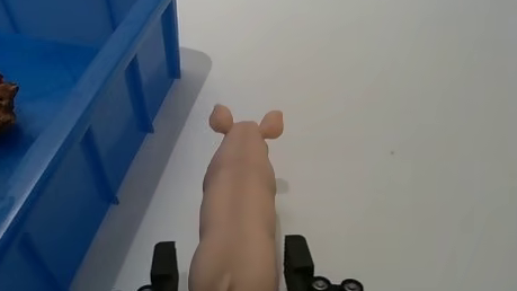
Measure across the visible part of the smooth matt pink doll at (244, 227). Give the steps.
Actual size ≈ 2.8 cm
Edge pixels: (200, 223), (276, 231)
Apparent size = √((276 − 200)² + (231 − 223)²) = 76 px
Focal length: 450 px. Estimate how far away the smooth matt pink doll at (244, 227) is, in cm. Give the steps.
Distance = focal length × actual size / apparent size = 450 × 2.8 / 76 = 16.6 cm
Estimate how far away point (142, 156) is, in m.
0.233
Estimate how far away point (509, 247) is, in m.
0.197
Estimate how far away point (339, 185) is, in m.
0.220
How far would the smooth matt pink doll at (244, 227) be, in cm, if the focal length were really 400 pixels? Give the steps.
Distance = focal length × actual size / apparent size = 400 × 2.8 / 76 = 14.7 cm
